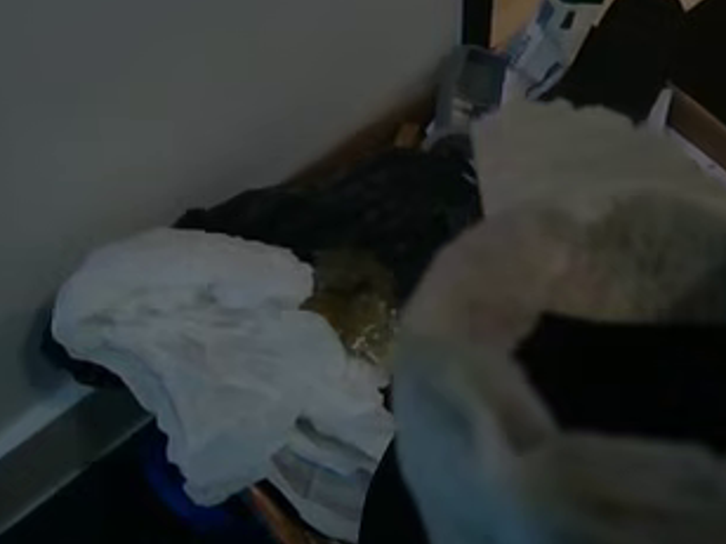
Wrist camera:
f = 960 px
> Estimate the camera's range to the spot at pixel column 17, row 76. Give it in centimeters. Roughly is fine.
Close to 49 cm.
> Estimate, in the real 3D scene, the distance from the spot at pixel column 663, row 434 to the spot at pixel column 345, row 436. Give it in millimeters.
Looks like 499 mm.
